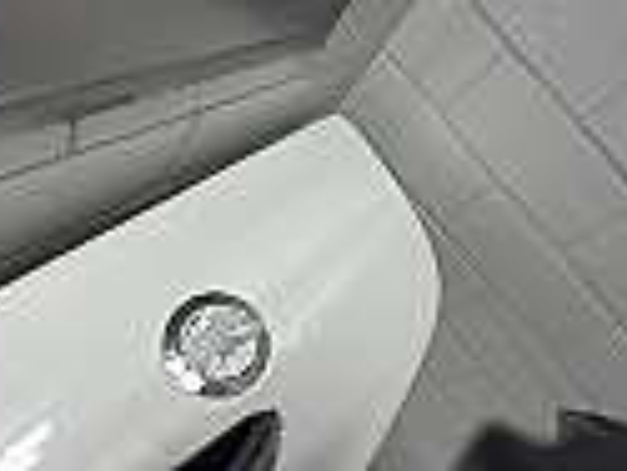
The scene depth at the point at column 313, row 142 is 43 cm.
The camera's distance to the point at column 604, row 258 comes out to 38 cm.
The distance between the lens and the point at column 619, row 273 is 38 cm.
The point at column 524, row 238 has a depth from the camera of 42 cm.
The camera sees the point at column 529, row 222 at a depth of 42 cm.
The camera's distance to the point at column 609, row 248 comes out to 38 cm.
